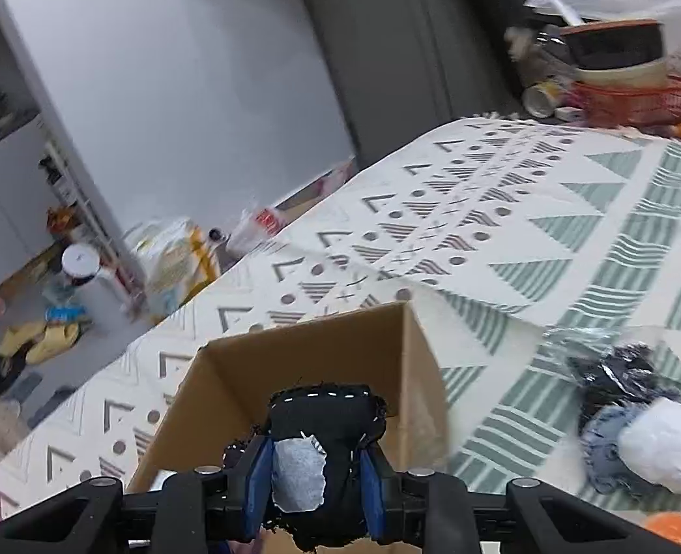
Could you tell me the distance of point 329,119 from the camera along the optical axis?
1694mm

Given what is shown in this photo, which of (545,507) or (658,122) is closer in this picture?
(545,507)

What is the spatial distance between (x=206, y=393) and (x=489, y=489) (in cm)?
19.5

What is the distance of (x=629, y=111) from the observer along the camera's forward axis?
559 millimetres

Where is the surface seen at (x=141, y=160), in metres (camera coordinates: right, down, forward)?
(-0.565, -0.345, 1.294)

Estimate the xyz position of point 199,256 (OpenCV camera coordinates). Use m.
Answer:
(-0.382, -0.060, 1.293)

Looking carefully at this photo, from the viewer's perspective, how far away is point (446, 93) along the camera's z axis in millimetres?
1350

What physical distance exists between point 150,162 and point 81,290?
43.8cm

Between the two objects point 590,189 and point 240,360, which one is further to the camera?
point 590,189

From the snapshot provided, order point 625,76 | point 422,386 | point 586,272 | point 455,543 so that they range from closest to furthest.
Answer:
point 455,543 < point 422,386 < point 586,272 < point 625,76

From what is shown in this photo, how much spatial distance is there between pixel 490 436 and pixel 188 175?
4.279 feet

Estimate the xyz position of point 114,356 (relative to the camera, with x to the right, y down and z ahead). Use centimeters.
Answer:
(-66.8, 22.4, 131.8)

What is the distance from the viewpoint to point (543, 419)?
285mm

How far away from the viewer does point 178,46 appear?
49.89 inches

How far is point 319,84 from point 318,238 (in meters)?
1.23

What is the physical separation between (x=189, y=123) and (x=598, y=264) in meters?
1.26

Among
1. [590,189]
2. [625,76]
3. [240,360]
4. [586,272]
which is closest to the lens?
[240,360]

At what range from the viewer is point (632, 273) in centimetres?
36.3

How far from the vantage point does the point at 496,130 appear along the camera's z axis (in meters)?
0.67

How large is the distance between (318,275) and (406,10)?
3.571 ft

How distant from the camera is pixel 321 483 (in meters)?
0.12

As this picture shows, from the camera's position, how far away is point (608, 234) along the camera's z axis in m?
0.41

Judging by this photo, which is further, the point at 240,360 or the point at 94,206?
the point at 94,206
